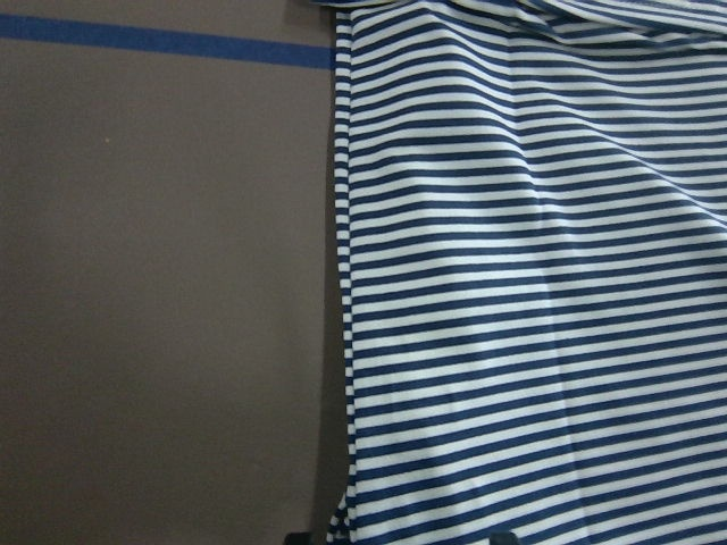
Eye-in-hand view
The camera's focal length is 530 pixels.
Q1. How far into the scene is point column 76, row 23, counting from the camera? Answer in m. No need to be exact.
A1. 0.20 m

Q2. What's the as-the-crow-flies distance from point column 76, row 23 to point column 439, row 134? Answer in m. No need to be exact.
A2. 0.15 m

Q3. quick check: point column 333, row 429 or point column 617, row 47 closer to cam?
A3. point column 333, row 429

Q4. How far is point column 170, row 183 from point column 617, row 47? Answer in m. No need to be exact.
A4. 0.21 m

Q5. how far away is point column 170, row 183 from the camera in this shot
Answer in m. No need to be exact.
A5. 0.20 m

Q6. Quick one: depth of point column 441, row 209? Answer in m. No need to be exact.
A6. 0.20 m

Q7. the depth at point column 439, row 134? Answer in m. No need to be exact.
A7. 0.21 m

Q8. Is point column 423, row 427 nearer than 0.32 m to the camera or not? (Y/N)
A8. Y

